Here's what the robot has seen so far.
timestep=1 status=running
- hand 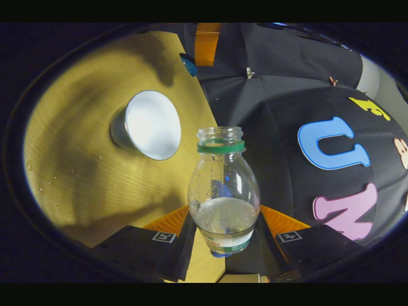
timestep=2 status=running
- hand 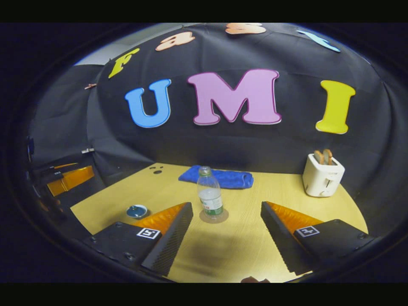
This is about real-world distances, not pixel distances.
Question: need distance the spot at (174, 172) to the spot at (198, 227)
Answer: ~44.2 cm

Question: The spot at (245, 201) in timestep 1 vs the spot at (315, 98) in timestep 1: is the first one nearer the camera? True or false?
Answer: true

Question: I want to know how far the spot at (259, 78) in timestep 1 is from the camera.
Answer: ~48.0 cm

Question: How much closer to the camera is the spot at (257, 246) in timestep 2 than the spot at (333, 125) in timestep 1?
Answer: 8.3 cm

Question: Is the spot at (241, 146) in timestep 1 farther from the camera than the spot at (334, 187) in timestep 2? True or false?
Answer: false

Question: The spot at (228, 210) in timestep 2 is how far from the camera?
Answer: ~42.5 cm

